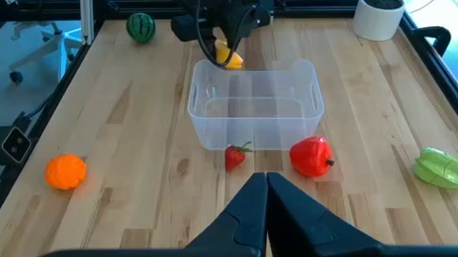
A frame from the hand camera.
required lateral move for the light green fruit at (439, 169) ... Right
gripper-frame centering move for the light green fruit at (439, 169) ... 0.28 metres to the right, then 0.15 metres down
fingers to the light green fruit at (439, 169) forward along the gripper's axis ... 0.30 metres
